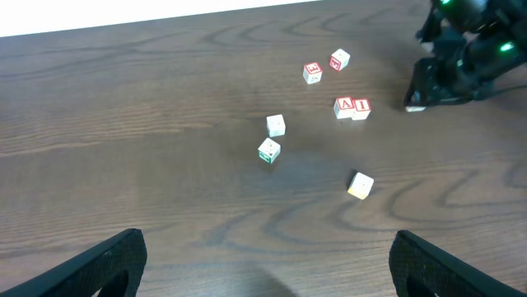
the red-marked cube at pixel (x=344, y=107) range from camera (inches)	20.5
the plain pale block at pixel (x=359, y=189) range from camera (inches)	17.7
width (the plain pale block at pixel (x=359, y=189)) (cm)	3.3
